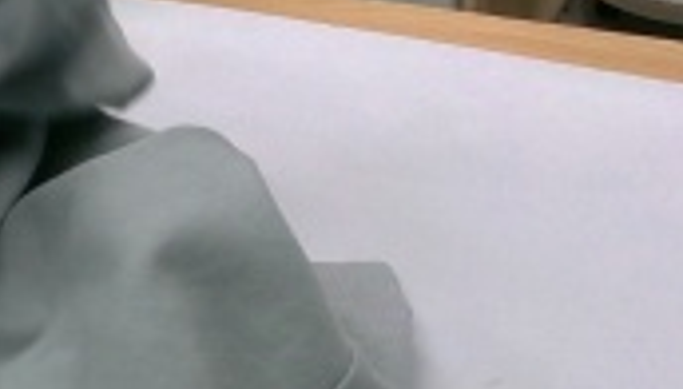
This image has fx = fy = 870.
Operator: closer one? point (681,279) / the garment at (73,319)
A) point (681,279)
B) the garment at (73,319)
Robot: B
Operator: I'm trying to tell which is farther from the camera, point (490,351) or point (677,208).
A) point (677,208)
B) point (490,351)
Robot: A
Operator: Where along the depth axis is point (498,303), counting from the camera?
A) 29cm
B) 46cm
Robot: A
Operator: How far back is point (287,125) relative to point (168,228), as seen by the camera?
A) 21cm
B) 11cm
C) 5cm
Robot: A
